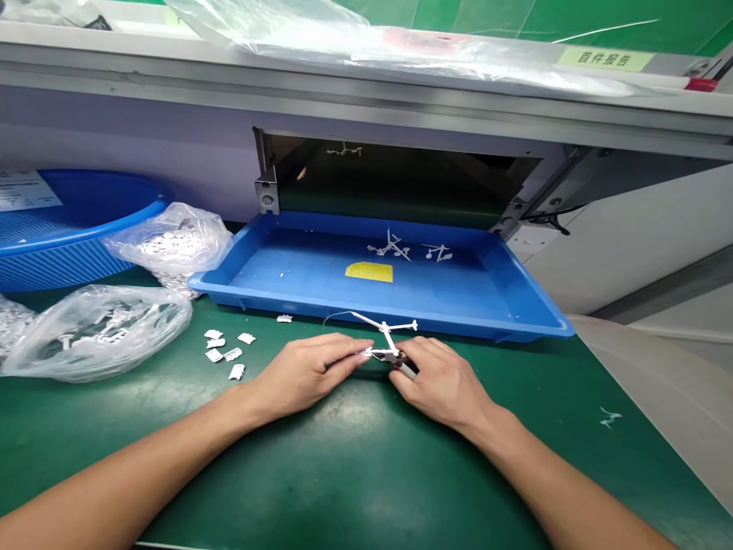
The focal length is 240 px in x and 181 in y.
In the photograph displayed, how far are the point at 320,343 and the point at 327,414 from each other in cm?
13.1

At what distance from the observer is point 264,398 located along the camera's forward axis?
0.22 metres

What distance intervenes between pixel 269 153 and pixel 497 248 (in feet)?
1.93

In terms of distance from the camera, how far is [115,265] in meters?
0.38

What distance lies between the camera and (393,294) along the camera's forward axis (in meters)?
0.47

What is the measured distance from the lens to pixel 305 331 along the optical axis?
1.239 feet

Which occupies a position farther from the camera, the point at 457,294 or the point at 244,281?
the point at 457,294

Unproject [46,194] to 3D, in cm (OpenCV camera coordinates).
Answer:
(-68.8, -23.0, 44.3)

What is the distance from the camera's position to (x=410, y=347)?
0.984ft

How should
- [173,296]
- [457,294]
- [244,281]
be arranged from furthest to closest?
[457,294] → [244,281] → [173,296]

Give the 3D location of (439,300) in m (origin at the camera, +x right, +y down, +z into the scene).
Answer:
(0.136, 0.065, 0.480)

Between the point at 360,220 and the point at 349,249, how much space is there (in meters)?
0.13

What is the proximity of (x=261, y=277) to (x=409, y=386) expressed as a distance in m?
0.35

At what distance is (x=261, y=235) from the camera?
528mm

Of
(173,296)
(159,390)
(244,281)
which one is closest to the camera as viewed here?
(159,390)

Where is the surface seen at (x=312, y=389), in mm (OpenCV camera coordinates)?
(-52, 144, 226)

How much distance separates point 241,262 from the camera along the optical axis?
0.46 meters

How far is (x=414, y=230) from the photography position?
0.72 meters

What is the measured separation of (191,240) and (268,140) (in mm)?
337

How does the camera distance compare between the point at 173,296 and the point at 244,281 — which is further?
the point at 244,281

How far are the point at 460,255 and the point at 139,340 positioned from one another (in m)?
0.66

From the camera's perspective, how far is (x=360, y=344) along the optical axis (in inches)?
10.47

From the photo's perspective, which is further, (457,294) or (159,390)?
(457,294)
